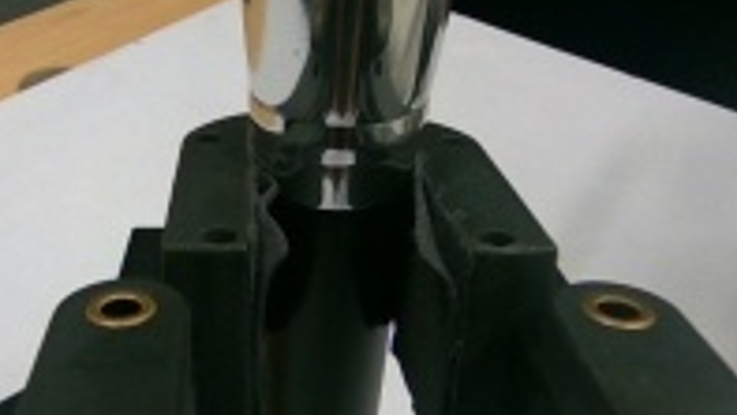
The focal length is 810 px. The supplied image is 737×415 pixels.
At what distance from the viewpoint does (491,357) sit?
0.272ft

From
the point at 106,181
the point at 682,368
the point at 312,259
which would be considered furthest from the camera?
the point at 106,181

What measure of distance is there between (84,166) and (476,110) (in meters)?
0.237

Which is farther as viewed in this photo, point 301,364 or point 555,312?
point 301,364

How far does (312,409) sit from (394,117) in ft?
0.130

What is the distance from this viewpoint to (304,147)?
0.285ft

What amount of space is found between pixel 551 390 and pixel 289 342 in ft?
0.116

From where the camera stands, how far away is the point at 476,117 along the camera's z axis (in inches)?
19.34

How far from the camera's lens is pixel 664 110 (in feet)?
1.803

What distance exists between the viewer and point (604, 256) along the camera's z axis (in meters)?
0.399

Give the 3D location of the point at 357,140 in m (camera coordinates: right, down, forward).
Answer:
(-0.001, -0.007, 0.087)

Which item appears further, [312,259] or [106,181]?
[106,181]

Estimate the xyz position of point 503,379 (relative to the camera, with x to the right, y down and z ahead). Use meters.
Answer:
(0.013, 0.017, 0.084)

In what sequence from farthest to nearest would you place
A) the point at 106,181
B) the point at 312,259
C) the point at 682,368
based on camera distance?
the point at 106,181, the point at 312,259, the point at 682,368

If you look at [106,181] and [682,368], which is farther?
[106,181]

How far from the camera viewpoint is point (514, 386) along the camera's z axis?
8.4cm

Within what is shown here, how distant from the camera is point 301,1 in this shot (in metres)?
0.080

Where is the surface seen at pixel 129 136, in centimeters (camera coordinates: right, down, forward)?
(-12.3, -3.6, 40.3)

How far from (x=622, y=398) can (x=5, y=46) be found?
1.632ft

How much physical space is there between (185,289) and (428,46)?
0.036 m

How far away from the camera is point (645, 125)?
52.4 centimetres

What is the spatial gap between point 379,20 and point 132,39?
46.9 centimetres

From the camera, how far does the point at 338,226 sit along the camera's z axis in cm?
9.1
